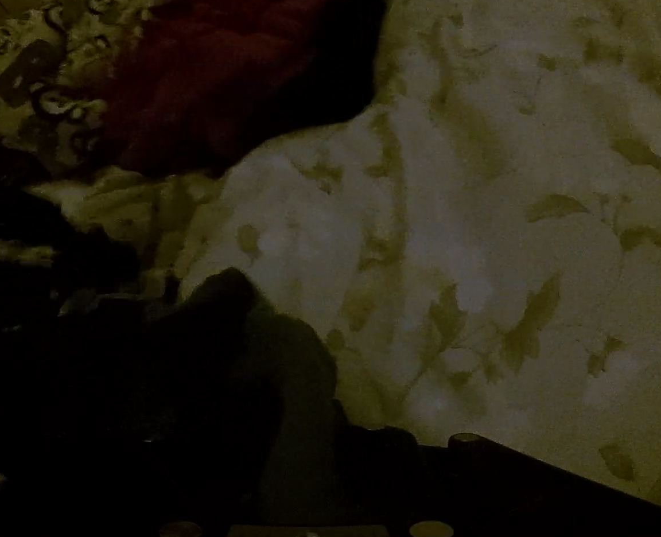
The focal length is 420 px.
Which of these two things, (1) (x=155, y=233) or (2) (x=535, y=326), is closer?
(2) (x=535, y=326)

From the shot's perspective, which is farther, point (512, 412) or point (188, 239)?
point (188, 239)

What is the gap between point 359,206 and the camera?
306mm

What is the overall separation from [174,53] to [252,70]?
3.60 inches

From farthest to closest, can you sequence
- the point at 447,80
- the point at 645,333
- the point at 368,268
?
1. the point at 447,80
2. the point at 368,268
3. the point at 645,333

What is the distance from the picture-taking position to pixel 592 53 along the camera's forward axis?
0.286 m

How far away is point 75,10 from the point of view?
399 mm

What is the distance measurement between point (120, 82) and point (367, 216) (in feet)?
1.065

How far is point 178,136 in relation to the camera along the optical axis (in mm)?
400

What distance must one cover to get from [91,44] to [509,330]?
49.9 cm

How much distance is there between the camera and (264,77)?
37.2cm

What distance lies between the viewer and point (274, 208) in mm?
352

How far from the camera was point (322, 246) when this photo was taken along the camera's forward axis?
0.299 metres

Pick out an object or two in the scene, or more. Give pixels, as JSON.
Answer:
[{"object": "dark garment", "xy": [124, 388]}]

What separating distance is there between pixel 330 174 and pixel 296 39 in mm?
148

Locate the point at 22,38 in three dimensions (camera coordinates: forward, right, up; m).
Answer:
(0.357, -0.359, 0.287)

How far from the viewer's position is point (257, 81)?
1.221ft

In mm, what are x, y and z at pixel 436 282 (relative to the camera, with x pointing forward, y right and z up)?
(227, 57, -7)
